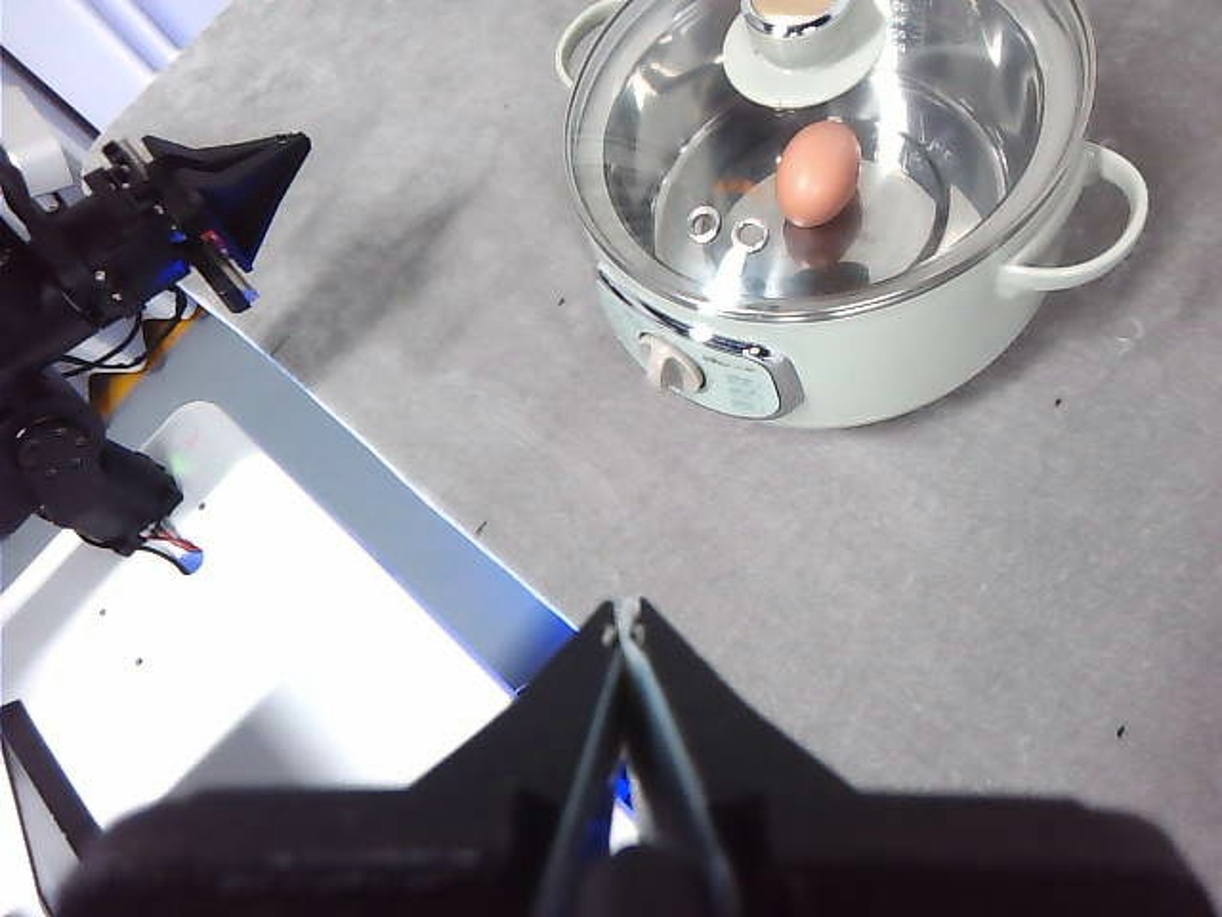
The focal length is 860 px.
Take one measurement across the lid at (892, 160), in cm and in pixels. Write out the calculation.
Real span ≈ 22.8 cm
Edge pixels: (568, 160), (1068, 160)
Span in pixels = 1068 - 568 = 500 px
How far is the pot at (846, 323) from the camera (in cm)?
37.3
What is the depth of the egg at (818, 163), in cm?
44.3
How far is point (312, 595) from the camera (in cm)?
52.9
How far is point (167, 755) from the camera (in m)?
0.515
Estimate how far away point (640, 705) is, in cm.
10.7
